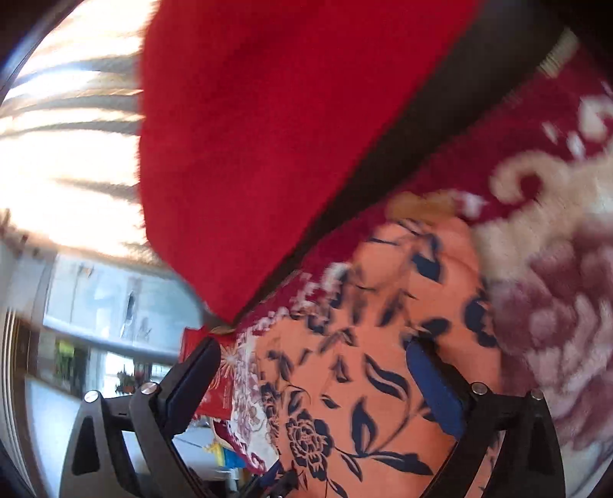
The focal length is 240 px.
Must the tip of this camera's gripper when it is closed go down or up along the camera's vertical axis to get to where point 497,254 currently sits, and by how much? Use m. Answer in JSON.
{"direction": "up", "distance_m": 0.046}

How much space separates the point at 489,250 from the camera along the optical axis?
12.9 cm

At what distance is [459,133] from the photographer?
172 mm

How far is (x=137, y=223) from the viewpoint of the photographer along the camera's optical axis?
0.929 metres

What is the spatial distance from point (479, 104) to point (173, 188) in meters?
0.614

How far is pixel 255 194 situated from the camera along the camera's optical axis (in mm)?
379

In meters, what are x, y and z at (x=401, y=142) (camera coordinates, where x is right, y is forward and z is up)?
(0.098, 0.214, 0.136)

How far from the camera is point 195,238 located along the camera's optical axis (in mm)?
585

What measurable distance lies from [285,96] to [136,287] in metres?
1.480

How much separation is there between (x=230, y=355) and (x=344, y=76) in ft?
2.683

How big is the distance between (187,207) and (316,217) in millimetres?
359

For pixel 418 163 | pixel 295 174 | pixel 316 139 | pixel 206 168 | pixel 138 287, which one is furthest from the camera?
pixel 138 287

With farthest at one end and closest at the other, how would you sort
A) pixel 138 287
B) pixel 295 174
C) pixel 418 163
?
1. pixel 138 287
2. pixel 295 174
3. pixel 418 163

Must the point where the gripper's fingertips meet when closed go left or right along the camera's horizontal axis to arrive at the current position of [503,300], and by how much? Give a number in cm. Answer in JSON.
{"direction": "right", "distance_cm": 12.2}

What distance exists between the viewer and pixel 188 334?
2.337 ft

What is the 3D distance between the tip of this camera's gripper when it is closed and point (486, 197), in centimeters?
16.4

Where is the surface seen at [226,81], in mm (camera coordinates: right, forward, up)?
(-123, 246, 275)

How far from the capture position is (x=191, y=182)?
441 mm

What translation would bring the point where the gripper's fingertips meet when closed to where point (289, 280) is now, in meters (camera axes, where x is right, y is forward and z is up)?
(-0.046, 0.357, 0.014)

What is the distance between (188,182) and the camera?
44.6 cm

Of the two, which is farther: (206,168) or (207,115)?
(206,168)

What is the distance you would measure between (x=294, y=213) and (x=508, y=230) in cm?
30.3

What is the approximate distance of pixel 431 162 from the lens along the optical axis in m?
0.202

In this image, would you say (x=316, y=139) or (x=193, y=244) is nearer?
(x=316, y=139)

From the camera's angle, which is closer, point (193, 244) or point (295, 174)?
point (295, 174)

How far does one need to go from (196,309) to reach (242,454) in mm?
1068

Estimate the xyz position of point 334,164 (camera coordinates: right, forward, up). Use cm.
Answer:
(3.0, 27.4, 13.1)
